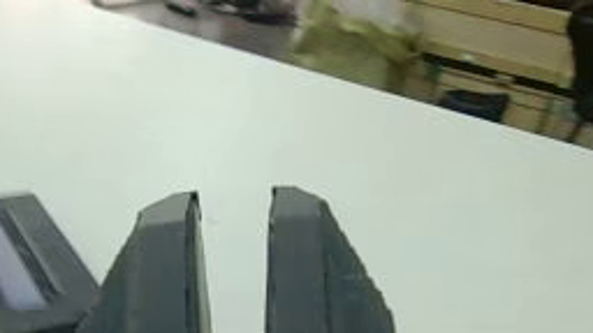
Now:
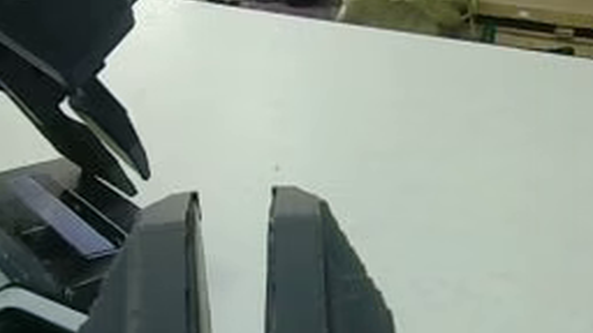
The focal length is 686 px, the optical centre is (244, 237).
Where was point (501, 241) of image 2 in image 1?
[417, 318]
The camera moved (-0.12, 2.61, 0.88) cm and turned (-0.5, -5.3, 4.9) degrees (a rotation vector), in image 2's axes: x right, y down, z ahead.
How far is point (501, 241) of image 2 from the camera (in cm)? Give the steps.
Same point in image 1: (417, 318)
Lens distortion: small
Without the rotation = (417, 318) rotated by (0.5, 5.3, -4.9) degrees = (492, 296)
Parallax in y = 296 - 241 = 55 px
Pixels from centre = 296 - 237 = 59 px
Depth = (focal length * move down - pixels from centre * move ahead) / parallax = (686 * 2.61 - 59 * 0.88) / 55 = (1790.46 - 51.92) / 55 = 1738.54 / 55 = 31.6 cm
